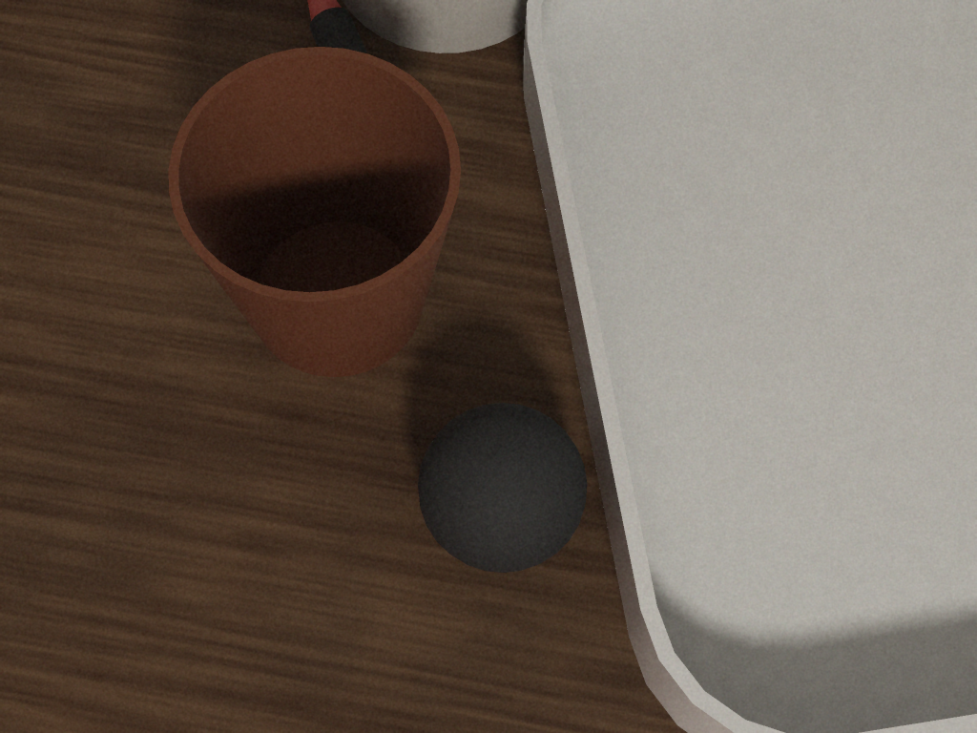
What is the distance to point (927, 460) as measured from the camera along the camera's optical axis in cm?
51.8

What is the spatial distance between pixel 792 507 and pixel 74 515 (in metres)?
0.232

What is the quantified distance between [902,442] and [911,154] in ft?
0.362

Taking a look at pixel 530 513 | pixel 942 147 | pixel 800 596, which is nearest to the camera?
pixel 530 513

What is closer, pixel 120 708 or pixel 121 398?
pixel 120 708

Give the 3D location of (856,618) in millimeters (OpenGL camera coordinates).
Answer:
(116, -79, -497)

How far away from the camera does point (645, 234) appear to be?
0.549 meters

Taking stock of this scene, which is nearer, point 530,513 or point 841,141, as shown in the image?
point 530,513

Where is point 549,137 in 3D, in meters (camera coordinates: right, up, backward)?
(0.020, 0.076, -0.526)

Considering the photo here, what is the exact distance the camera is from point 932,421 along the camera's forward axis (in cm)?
52.3

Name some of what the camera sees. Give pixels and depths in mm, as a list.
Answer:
- cup (319, 201): 537 mm

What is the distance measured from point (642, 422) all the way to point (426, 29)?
0.539 ft

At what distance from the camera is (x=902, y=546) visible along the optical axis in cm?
50.6

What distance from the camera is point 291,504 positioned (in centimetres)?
51.2

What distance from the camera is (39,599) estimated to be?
499 millimetres

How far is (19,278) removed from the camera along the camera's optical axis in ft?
1.779

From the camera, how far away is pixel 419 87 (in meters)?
0.473

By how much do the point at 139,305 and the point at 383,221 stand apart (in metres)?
0.088
